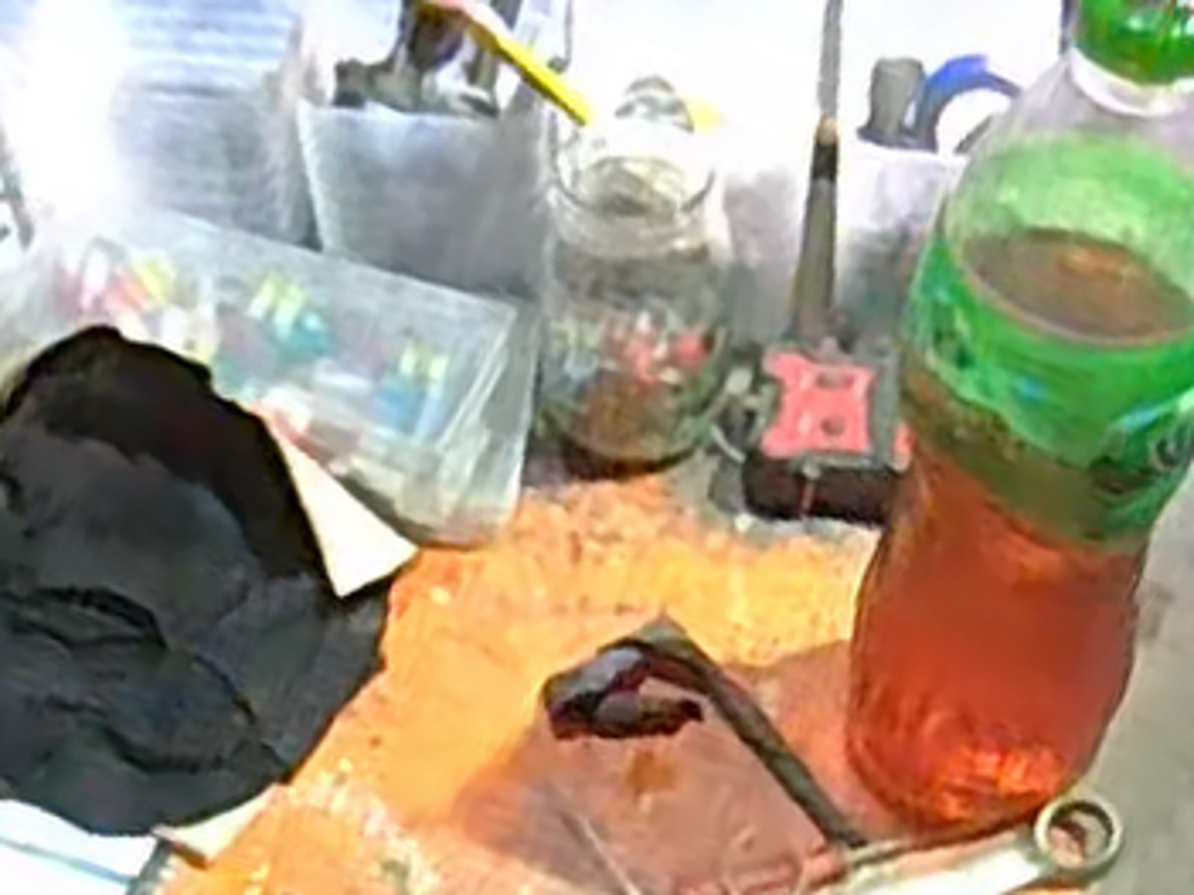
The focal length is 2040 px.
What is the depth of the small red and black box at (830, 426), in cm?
68.4
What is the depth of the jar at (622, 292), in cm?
66.3
